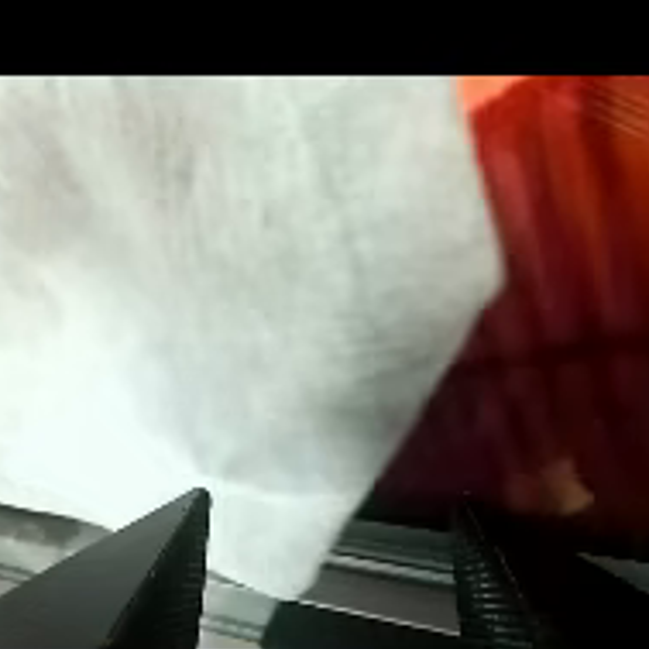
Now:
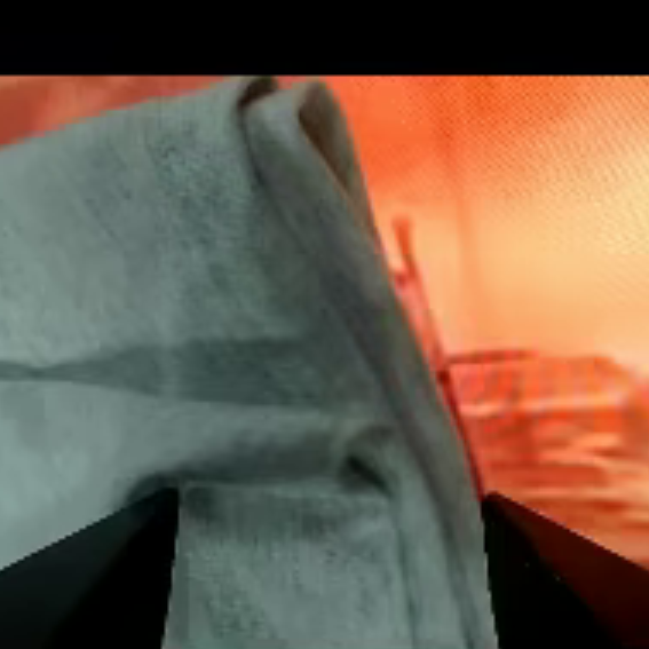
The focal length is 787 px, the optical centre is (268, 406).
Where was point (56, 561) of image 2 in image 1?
on the gripper
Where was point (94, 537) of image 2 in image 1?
on the gripper
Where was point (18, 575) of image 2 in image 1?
on the gripper
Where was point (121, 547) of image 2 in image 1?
on the gripper
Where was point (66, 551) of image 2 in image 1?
on the gripper
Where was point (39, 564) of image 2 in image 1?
on the gripper
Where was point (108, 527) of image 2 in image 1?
on the gripper
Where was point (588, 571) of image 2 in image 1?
on the gripper
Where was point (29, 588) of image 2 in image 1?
on the gripper
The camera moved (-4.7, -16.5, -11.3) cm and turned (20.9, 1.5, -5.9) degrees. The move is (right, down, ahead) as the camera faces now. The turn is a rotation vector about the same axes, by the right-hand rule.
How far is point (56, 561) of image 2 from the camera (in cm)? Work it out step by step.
In image 1: it moves with the camera, so can't triangulate
Estimated depth ≈ 13.1 cm
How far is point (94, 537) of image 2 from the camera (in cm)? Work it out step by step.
In image 1: it moves with the camera, so can't triangulate
Estimated depth ≈ 14.3 cm
